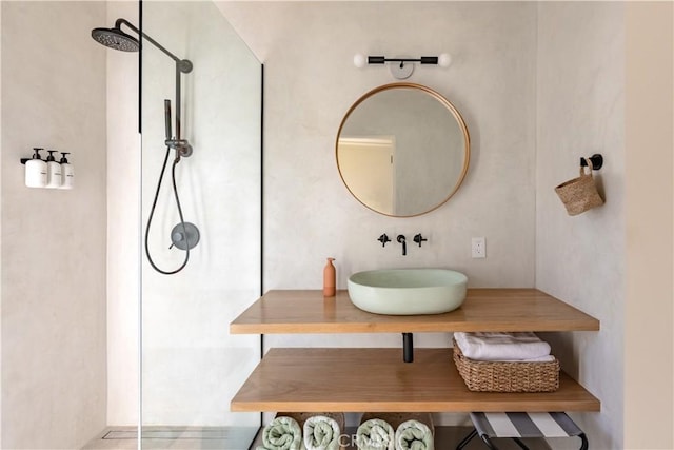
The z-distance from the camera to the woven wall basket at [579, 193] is 177 centimeters.
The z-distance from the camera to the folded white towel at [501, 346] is 193 centimeters.
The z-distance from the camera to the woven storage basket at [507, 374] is 191 centimeters.
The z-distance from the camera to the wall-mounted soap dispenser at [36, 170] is 223 centimeters.
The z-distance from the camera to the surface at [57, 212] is 248 centimeters.
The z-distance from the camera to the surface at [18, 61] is 224 centimeters.
